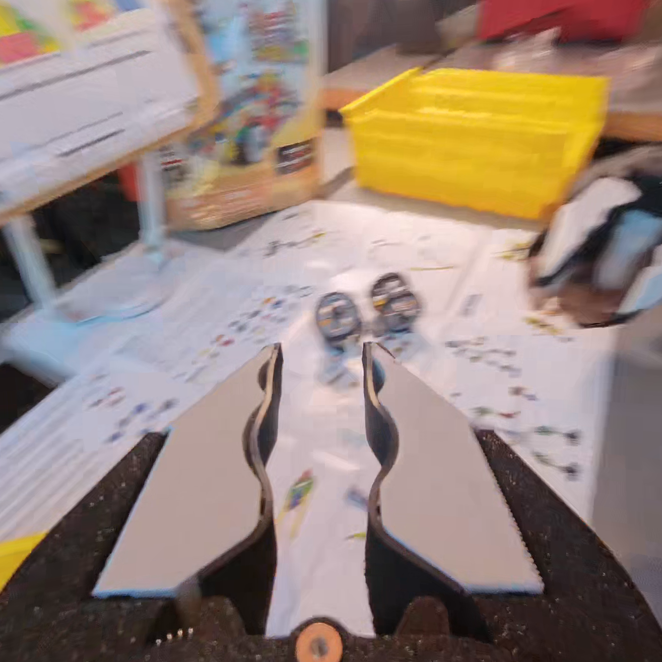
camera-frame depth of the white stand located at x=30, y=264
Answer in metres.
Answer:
0.373
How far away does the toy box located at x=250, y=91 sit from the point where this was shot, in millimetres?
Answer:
533
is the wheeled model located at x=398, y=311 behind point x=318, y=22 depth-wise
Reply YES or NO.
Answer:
NO
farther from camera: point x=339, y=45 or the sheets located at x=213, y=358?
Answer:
point x=339, y=45
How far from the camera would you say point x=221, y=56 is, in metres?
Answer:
0.509
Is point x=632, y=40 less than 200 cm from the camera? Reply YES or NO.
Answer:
YES
